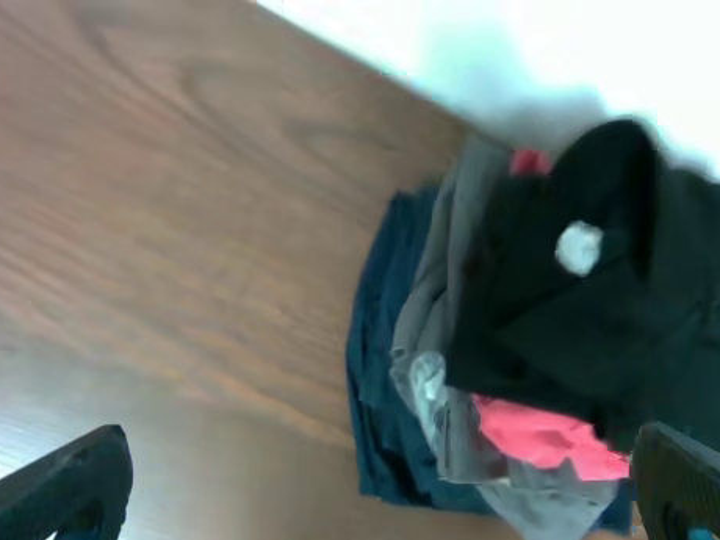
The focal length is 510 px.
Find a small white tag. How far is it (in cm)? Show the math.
Location: (578, 248)
Opposite edges: (568, 269), (590, 226)
Apparent span = √((590 - 568)² + (269 - 226)²) = 48 px
True span ≈ 3.3 cm
Distance = focal length · true span / apparent span = 510 · 3.3 / 48 = 35.1 cm
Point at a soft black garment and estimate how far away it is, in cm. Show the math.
Location: (617, 346)
Opposite edges: (588, 419), (647, 134)
Apparent span = √((647 - 588)² + (419 - 134)²) = 291 px
True span ≈ 19.0 cm
Distance = focal length · true span / apparent span = 510 · 19.0 / 291 = 33.3 cm
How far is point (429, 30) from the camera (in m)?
0.44
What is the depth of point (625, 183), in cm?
33.0
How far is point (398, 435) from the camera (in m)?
0.41
